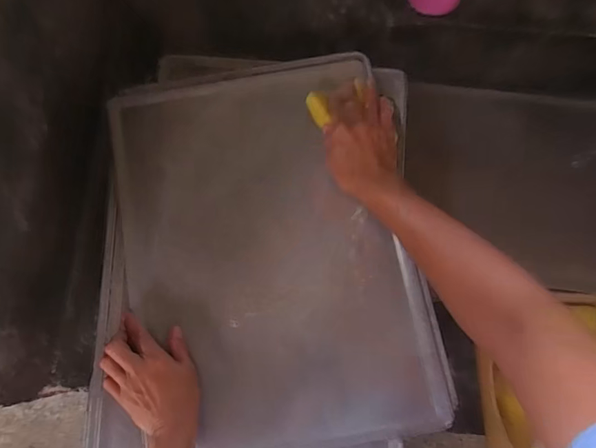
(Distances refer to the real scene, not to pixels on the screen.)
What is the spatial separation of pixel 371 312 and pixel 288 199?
0.165 meters

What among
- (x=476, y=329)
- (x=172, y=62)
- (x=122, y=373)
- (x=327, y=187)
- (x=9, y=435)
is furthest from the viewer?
(x=9, y=435)

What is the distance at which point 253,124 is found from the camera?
1.734 ft

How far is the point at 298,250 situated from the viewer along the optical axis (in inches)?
19.61

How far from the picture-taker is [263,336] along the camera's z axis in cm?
46.7

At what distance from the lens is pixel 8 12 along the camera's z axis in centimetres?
38.1

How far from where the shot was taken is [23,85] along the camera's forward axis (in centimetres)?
41.0

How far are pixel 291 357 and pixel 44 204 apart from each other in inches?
12.65

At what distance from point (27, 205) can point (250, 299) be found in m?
0.254

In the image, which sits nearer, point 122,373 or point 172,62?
point 122,373

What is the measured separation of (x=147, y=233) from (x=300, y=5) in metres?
0.409

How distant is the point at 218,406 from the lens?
0.447 meters

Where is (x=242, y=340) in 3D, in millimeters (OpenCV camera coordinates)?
(-64, 133, 466)

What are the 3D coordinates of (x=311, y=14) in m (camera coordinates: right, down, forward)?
(0.018, -0.303, 0.638)

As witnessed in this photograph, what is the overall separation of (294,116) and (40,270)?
34.5 centimetres

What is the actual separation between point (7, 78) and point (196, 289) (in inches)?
10.81

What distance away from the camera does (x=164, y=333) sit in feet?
1.502

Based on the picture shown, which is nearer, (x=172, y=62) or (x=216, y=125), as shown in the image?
(x=216, y=125)

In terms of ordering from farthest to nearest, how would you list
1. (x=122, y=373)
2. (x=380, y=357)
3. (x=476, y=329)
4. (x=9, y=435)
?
(x=9, y=435) > (x=380, y=357) > (x=122, y=373) > (x=476, y=329)

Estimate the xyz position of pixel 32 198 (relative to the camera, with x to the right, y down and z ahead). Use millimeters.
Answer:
(-279, -27, 428)

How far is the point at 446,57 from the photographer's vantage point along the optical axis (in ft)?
2.358

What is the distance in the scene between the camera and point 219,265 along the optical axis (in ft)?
1.599

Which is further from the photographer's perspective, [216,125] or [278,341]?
[216,125]
